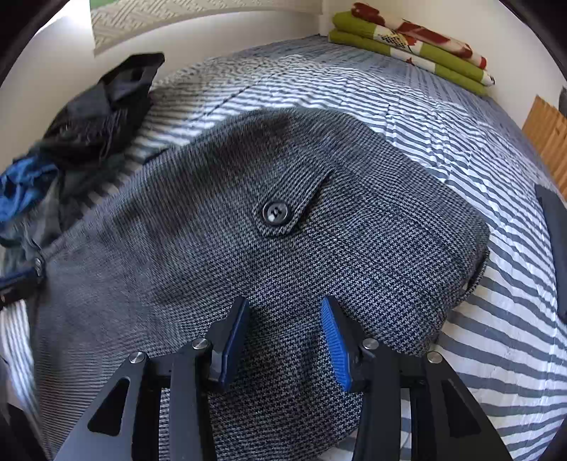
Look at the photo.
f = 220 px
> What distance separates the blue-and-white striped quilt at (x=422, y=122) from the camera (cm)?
24.6 cm.
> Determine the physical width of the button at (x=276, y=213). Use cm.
1.7 cm.
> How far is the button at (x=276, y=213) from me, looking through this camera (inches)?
5.2 in.
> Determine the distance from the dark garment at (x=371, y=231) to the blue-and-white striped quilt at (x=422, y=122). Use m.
0.268 m.
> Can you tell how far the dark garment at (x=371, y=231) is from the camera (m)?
0.123 m.
